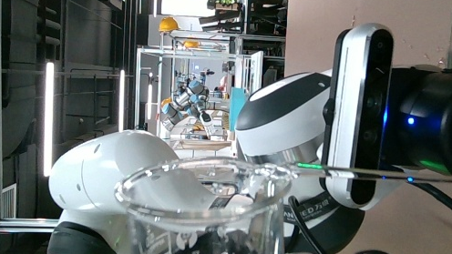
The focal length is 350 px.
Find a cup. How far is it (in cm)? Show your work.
Location: (205, 217)
Endpoints: (131, 239), (282, 239)
Size in pixels = 282 − 131 = 151 px
True size ≈ 4.7 cm
Distance from the camera = focal length × true size ÷ size in pixels = 350 × 4.7 ÷ 151 = 10.9 cm
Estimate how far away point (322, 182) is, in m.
0.240
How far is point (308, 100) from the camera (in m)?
0.264
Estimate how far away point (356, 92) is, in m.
0.174
